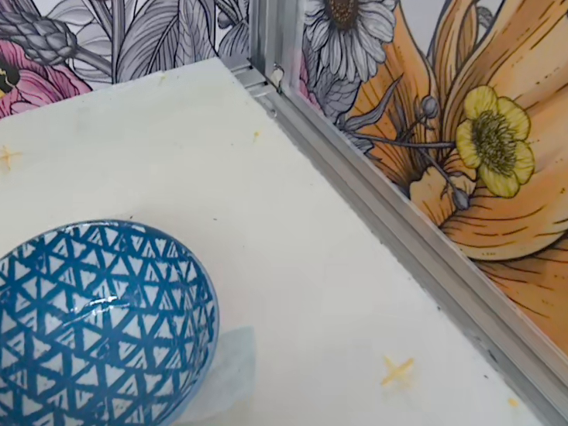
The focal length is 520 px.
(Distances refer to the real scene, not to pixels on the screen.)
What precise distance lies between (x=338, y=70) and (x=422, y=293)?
22.8 cm

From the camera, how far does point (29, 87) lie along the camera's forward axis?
43.2 centimetres

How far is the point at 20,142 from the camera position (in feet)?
1.271

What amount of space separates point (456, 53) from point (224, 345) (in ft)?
0.750

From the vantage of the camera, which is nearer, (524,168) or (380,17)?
(524,168)

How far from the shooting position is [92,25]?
0.432 m

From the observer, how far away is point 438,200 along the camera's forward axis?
1.369 ft

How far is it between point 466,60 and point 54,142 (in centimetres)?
29.7

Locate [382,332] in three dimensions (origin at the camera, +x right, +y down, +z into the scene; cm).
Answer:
(5.2, 6.3, 29.9)

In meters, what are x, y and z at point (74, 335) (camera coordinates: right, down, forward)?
(-0.111, 0.060, 0.258)

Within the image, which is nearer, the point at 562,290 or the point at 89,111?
the point at 562,290

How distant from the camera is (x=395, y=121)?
1.420ft

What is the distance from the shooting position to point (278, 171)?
0.384 m

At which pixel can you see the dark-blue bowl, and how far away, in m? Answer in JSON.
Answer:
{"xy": [80, 344], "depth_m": 0.257}

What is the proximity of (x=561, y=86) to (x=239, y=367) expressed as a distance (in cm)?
22.2

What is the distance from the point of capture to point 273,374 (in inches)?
10.82

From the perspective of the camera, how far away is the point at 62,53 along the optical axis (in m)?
0.431

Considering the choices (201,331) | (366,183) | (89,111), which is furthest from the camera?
(366,183)
